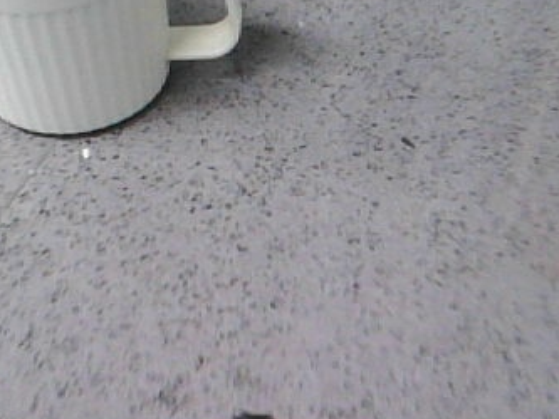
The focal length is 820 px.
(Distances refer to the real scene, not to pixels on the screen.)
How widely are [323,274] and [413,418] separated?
0.055 m

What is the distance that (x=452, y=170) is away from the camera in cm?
28.9

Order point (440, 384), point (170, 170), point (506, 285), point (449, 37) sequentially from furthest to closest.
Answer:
point (449, 37) → point (170, 170) → point (506, 285) → point (440, 384)

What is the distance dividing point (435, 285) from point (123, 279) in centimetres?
9.7

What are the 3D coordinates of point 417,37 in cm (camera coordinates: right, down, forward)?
(5.5, -6.9, 34.2)

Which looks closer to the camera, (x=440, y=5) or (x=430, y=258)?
(x=430, y=258)

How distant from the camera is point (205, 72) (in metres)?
0.327

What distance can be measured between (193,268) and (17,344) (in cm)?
5.8

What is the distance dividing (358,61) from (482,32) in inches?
2.10

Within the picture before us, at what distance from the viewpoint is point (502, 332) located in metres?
0.243

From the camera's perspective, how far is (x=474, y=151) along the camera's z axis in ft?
0.969

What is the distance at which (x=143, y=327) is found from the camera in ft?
0.796

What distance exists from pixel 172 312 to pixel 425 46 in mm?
160

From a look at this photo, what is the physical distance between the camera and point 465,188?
0.283 m

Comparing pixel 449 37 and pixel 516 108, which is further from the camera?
pixel 449 37

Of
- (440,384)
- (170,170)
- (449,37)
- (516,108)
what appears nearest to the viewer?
(440,384)

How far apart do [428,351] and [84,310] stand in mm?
103

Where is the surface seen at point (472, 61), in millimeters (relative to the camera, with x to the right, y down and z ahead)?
(75, -57, 330)

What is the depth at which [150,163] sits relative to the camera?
291mm

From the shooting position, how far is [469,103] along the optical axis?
31.4 cm

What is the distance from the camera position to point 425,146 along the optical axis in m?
0.297

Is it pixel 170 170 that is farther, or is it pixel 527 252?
pixel 170 170

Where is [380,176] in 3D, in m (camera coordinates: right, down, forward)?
(0.035, -0.011, 0.287)
